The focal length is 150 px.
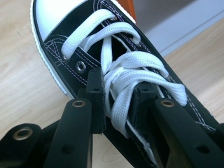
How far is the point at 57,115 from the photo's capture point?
0.803 feet

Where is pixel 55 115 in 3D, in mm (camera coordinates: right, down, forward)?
(-93, 52, 244)

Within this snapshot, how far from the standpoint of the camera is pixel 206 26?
11.11 inches

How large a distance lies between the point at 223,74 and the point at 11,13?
1.322 feet

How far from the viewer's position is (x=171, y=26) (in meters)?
0.279

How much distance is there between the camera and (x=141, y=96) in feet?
0.282

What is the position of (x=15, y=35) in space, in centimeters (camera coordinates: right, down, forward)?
(-17.6, -8.9, 26.7)

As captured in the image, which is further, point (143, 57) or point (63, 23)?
point (63, 23)

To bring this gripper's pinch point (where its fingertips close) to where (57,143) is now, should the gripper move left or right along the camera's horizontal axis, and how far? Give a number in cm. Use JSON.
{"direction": "left", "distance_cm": 2.3}

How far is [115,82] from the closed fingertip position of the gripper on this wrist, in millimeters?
11

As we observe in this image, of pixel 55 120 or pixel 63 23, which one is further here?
pixel 55 120

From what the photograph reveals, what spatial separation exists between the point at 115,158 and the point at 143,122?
0.175 meters

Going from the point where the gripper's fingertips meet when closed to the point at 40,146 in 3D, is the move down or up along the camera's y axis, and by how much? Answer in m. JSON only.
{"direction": "down", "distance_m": 0.023}

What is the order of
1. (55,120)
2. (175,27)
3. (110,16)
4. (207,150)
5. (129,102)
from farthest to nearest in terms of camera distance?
(175,27) > (55,120) > (110,16) > (129,102) > (207,150)

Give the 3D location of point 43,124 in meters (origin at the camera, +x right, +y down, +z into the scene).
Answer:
(-0.112, 0.067, 0.240)

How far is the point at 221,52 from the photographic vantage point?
284 mm

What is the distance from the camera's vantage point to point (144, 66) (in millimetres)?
103

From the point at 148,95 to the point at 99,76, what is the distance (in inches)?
1.38

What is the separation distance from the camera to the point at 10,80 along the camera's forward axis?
0.250m

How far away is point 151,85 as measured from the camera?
0.093 meters

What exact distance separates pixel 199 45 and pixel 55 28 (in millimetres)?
260

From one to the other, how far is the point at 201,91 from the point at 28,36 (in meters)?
0.323

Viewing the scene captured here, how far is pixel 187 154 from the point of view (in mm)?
50

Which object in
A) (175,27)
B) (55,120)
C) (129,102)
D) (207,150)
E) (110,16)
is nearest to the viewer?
(207,150)

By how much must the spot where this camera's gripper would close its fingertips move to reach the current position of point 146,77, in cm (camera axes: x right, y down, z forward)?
(1.8, -0.6, -1.6)

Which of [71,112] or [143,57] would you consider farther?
[143,57]

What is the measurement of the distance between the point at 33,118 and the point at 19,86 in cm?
6.1
